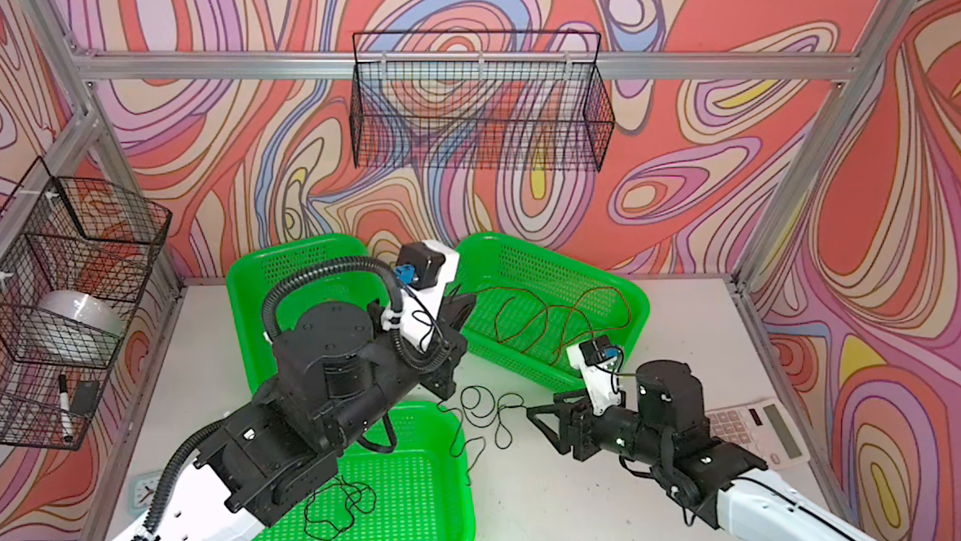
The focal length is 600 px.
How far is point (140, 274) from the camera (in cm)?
80.9
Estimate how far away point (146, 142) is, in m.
1.03
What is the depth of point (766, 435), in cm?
97.8
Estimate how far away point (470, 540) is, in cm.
79.7
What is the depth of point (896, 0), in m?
0.85
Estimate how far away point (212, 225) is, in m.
1.16
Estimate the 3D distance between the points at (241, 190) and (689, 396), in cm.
86.2
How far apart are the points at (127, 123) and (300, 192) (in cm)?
30.2
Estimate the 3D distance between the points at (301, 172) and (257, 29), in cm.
24.9
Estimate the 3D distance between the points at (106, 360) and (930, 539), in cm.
111.1
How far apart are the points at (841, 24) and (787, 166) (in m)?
0.25
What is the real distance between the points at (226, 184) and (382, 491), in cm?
62.6
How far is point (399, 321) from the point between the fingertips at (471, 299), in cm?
13.0
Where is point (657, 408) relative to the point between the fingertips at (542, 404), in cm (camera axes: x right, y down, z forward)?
9.3, -1.5, -17.8
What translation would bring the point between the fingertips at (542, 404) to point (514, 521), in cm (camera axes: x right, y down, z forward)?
-2.9, 18.5, 7.7
